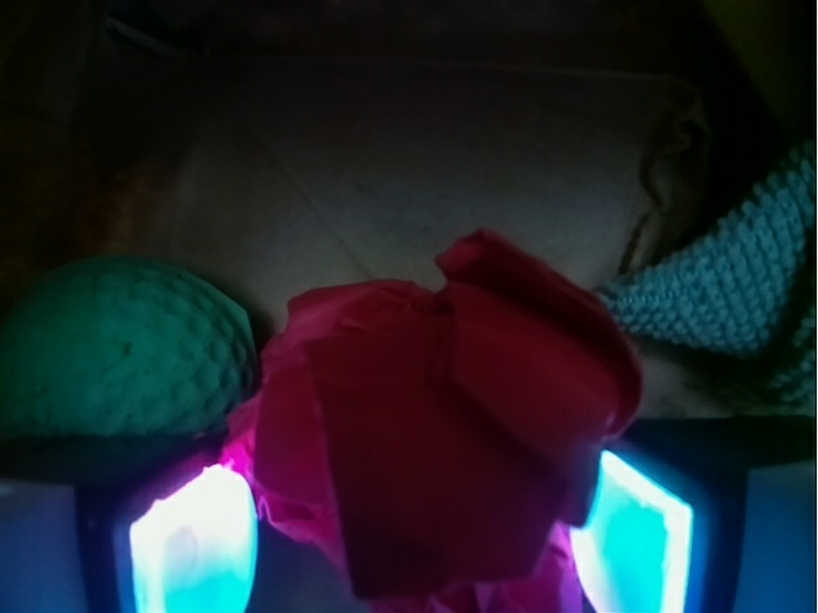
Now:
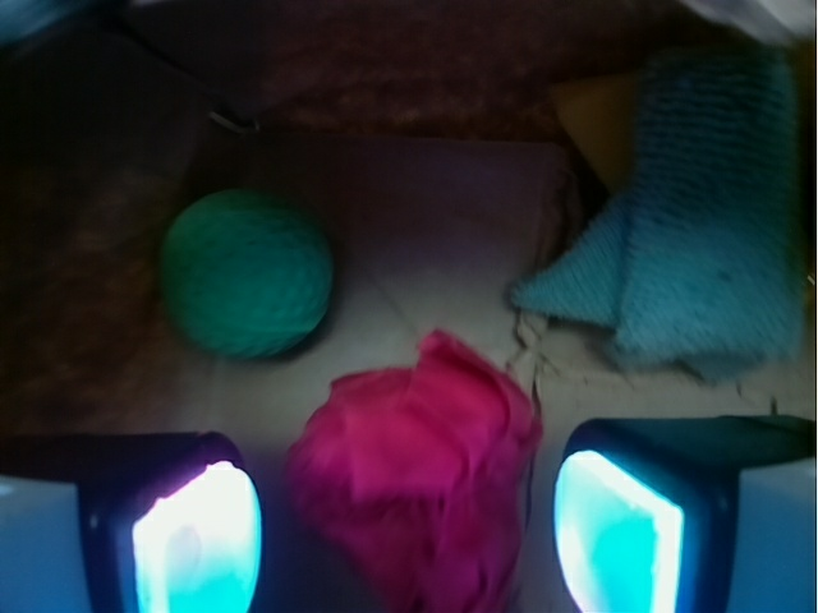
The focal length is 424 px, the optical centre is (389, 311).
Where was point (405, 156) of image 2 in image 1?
[426, 87]
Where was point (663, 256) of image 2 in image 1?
out of view
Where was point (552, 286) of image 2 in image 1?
[676, 298]
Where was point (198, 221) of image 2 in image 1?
moved
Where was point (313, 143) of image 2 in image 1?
[288, 71]
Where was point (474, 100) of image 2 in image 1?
[533, 0]
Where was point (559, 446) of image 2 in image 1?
hidden
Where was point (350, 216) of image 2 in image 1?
[343, 180]
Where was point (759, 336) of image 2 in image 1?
out of view
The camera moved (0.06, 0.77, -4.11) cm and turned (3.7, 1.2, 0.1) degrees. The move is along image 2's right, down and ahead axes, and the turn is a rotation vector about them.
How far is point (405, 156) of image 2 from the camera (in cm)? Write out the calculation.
Match in image 1: (426, 87)
Lens distortion: small
With the camera's turn undone = (426, 87) rotated by (-3.7, -1.2, -0.1) degrees = (416, 121)
Shift in y = 121 - 156 = -35 px
Pixels from centre = 121 - 311 = -190 px
Depth = (focal length × move down - pixels from centre × move ahead) / shift = (424 × 0.77 - (-190) × (-4.11)) / (-35) = (326.48 - 780.9) / (-35) = -454.42 / (-35) = 13.0 cm
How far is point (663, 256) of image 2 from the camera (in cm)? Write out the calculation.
Match in image 1: out of view, so can't triangulate
Depth by eye ≈ 8.4 cm
